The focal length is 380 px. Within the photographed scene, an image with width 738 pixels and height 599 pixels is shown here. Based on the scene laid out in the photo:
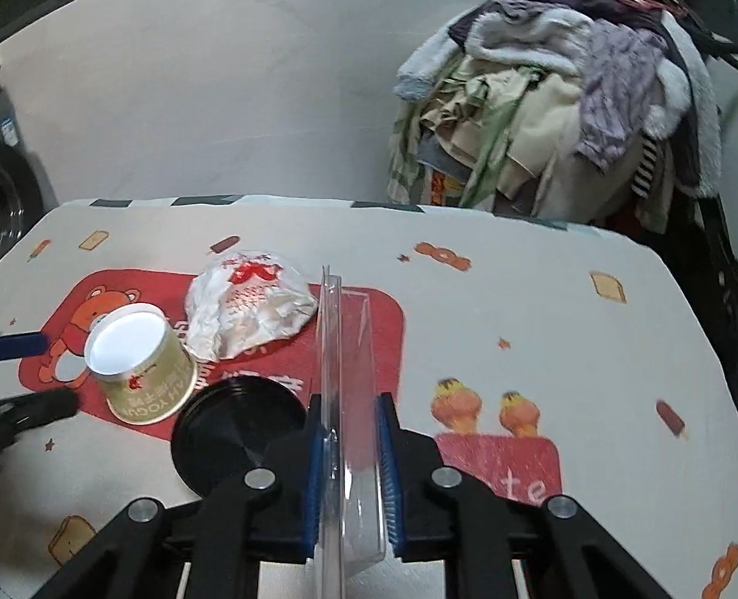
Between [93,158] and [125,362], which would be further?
[93,158]

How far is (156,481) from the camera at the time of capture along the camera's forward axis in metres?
0.205

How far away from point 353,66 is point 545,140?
62.7 cm

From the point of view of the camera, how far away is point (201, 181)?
1.073 meters

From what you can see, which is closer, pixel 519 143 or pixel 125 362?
pixel 125 362

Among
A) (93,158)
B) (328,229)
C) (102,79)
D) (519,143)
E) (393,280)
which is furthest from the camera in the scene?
(93,158)

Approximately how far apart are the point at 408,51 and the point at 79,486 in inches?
44.72

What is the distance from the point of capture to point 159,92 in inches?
33.84

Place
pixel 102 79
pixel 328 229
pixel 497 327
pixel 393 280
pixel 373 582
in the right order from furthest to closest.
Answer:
pixel 102 79
pixel 328 229
pixel 393 280
pixel 497 327
pixel 373 582

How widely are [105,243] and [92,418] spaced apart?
286 mm

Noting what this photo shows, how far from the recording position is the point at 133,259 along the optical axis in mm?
390

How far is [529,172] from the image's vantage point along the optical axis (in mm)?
579

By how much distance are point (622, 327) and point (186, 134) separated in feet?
3.781

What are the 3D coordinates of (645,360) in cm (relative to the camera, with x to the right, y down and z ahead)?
(25.6, 5.3, 27.9)

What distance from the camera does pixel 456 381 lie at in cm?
27.2

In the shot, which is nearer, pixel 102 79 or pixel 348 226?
pixel 348 226

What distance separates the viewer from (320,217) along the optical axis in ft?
1.454

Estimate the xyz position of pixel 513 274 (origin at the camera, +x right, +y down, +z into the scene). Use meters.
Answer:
(0.146, -0.026, 0.365)

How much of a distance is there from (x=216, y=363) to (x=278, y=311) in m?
0.066

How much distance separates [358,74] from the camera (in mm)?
928

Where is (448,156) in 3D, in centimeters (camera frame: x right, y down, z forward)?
(16.5, -29.3, 72.5)

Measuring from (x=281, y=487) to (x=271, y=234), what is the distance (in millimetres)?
375

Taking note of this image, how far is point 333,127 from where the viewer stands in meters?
1.025
